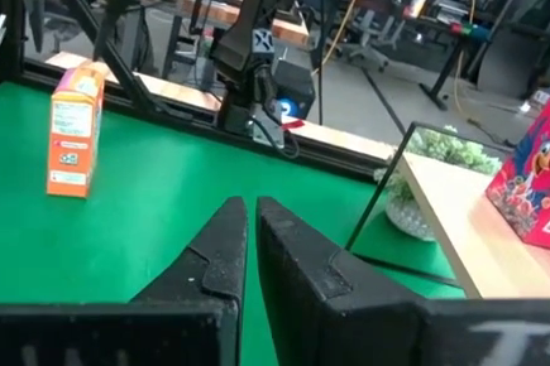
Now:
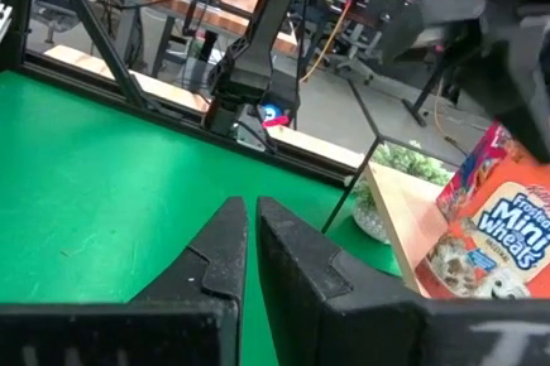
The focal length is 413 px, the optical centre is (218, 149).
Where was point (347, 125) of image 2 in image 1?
[365, 115]
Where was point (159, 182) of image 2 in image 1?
[173, 189]
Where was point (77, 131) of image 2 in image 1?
hidden
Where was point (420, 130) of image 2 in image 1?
[441, 114]
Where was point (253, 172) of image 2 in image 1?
[273, 171]
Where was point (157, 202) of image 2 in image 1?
[171, 211]
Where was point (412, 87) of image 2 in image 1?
[429, 71]
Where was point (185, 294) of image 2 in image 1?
on the gripper
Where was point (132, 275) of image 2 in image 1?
hidden
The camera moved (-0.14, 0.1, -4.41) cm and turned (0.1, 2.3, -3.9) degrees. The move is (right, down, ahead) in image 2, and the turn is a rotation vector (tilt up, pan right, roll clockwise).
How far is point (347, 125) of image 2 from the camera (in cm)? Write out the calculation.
Same point in image 1: (365, 115)
Lens distortion: small
With the camera's turn undone = (365, 115) rotated by (-0.1, -2.3, 3.9) degrees = (348, 126)
Shift in x = 348 - 347 = 1 px, too small to triangulate
Depth by eye ≈ 346.8 cm
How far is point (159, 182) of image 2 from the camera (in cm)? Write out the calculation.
Same point in image 1: (173, 189)
Lens distortion: small
With the camera's turn undone = (173, 189) rotated by (-0.1, -2.3, 3.9) degrees = (153, 186)
Shift in x = 153 - 159 = -6 px, too small to triangulate
Depth by eye ≈ 55.2 cm
